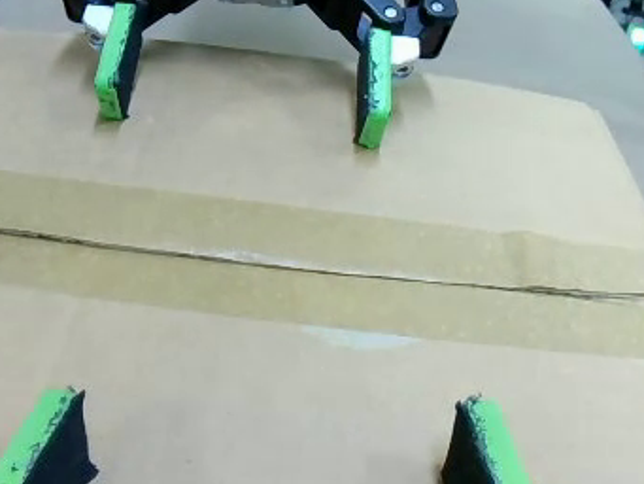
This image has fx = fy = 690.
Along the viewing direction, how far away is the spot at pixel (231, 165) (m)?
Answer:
0.223
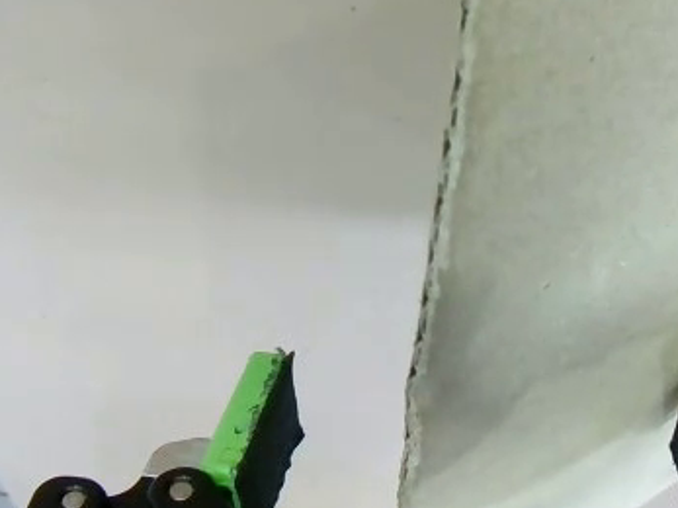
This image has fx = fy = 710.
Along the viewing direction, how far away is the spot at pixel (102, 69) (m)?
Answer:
0.244
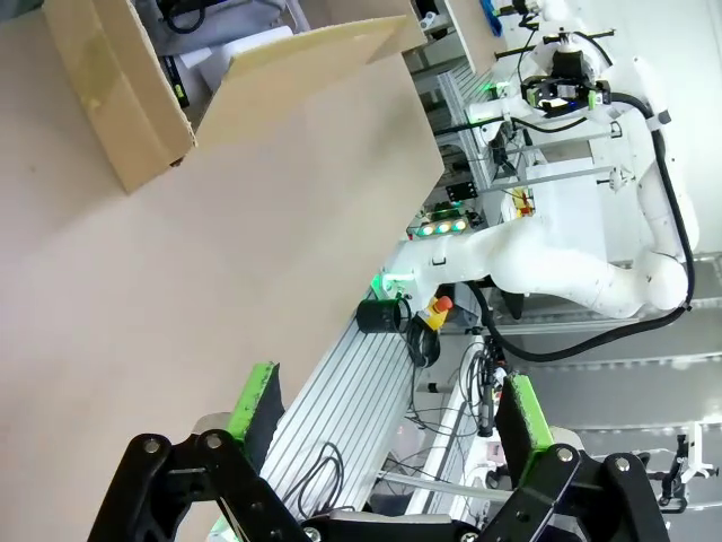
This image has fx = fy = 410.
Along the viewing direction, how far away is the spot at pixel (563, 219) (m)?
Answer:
1.923
